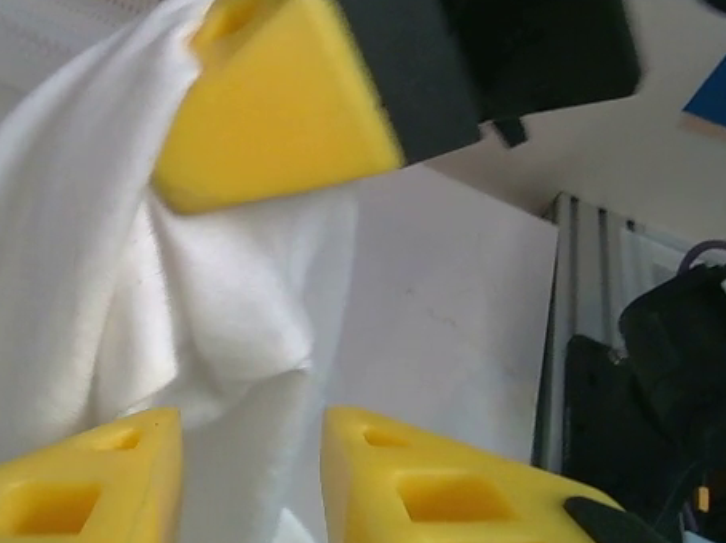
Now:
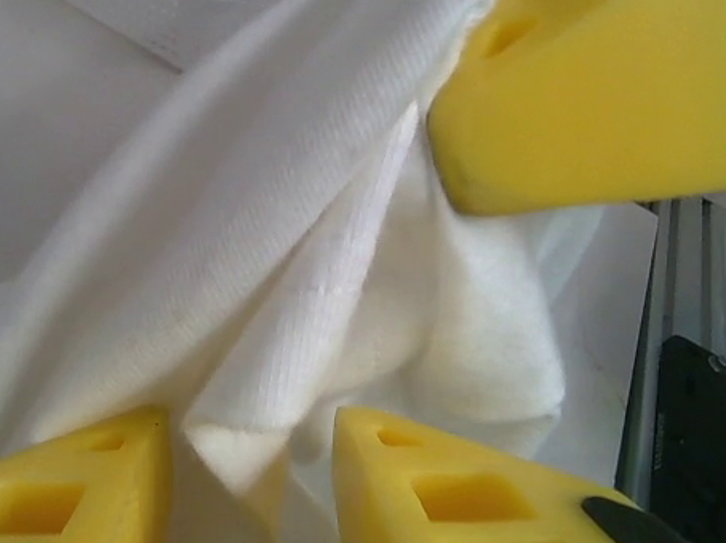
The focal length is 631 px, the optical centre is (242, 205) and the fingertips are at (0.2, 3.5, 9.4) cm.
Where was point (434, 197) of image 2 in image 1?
[154, 207]
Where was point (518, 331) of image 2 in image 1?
[251, 301]
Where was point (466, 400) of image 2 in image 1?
[231, 363]
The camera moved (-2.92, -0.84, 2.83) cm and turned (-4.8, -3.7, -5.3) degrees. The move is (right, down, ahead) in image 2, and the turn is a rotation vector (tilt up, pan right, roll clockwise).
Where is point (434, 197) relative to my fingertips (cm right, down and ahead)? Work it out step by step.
In image 1: (154, 207)
Lens distortion: small
With the camera's turn undone = (154, 207) rotated by (4.8, 3.7, 5.3) degrees = (198, 148)
Parallax in x = 198 − 434 = -236 px
Pixels from centre = 198 − 242 = -44 px
Depth = (focal length × move right − pixels from centre × move ahead) / parallax = (631 × (-2.92) − (-44) × 2.83) / (-236) = (-1842.52 − (-124.52)) / (-236) = -1718 / (-236) = 7.3 cm
Right of the camera = (x − centre x) × depth / focal length = (434 − 242) × 7.3 / 631 = 2.2 cm
Down from the camera = (y − centre y) × depth / focal length = (197 − 205) × 7.3 / 631 = -0.1 cm
From the fingertips = (right, down, depth) − fingertips = (2.2, -0.1, 7.3) − (0.2, 3.5, 9.4) = (2.0, -3.6, -2.1) cm
Between the fingers? no
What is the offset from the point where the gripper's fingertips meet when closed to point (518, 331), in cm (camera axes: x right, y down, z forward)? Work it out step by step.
In image 1: (251, 301)
Lens distortion: small
With the camera's turn undone = (251, 301) rotated by (4.8, 3.7, 5.3) degrees = (285, 250)
Parallax in x = 285 − 518 = -233 px
Pixels from centre = 285 − 242 = 43 px
Depth = (focal length × move right − pixels from centre × move ahead) / parallax = (631 × (-2.92) − 43 × 2.83) / (-233) = (-1842.52 − 121.69) / (-233) = -1964.21 / (-233) = 8.4 cm
Right of the camera = (x − centre x) × depth / focal length = (518 − 242) × 8.4 / 631 = 3.7 cm
Down from the camera = (y − centre y) × depth / focal length = (331 − 205) × 8.4 / 631 = 1.7 cm
From the fingertips = (right, down, depth) − fingertips = (3.7, 1.7, 8.4) − (0.2, 3.5, 9.4) = (3.5, -1.8, -1.0) cm
Between the fingers? no
